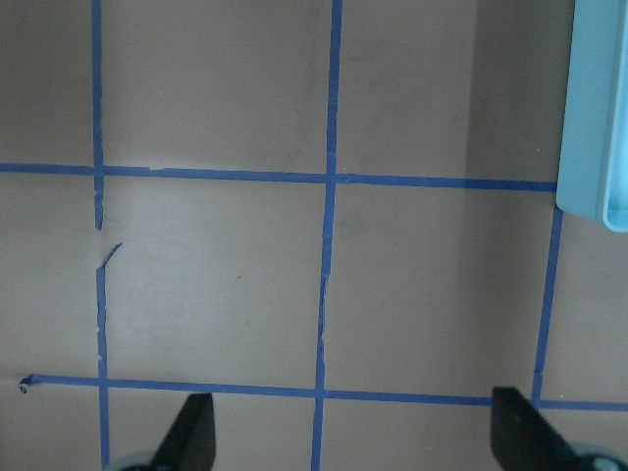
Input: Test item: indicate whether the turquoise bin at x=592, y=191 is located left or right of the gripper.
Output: right
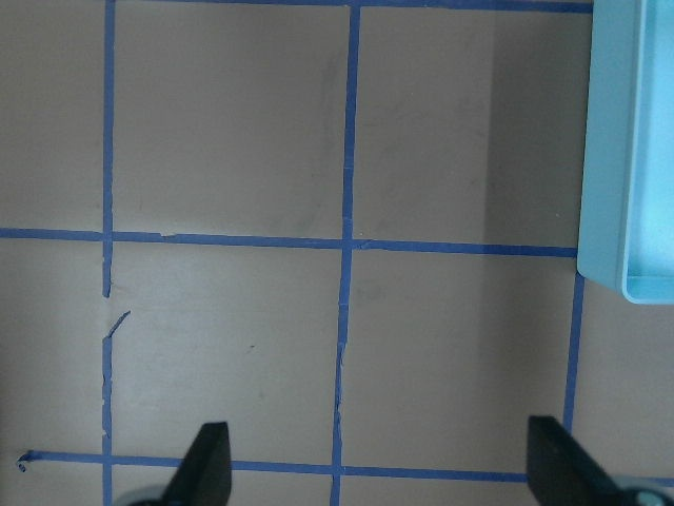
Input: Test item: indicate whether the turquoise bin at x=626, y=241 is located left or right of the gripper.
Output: right
